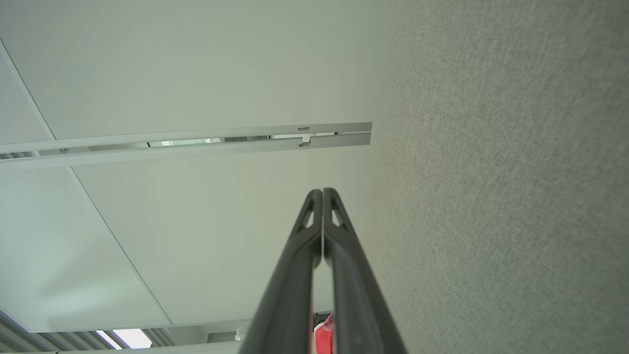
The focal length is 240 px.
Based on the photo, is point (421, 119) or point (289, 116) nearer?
point (421, 119)

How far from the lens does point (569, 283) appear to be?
0.121 metres

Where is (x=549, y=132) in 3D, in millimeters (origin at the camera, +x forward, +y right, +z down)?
(128, 130, -24)

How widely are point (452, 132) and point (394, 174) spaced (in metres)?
0.152

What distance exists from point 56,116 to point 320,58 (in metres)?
0.802

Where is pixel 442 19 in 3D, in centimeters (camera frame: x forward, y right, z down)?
(21.8, 11.9, -14.4)

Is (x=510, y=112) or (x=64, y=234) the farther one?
(x=64, y=234)

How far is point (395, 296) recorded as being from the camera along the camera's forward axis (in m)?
0.368

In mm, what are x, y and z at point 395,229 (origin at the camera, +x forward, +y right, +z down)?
(354, 121, 80)

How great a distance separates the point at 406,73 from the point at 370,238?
1.128 ft

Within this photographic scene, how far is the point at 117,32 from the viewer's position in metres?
0.597

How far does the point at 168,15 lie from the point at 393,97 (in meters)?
0.605

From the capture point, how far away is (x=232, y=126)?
0.737 metres

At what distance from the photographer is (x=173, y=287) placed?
1.089 m

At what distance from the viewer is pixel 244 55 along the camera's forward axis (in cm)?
64.0

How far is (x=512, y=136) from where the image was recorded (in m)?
0.151

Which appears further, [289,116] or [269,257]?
[269,257]

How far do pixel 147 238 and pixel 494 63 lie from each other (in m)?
1.151

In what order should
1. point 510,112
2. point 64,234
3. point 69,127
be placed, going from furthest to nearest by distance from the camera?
point 64,234 > point 69,127 > point 510,112

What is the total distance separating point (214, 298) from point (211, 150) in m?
0.776

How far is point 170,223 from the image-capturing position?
2.990 ft

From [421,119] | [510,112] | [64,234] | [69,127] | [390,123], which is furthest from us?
[64,234]

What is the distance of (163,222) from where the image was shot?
90.7cm
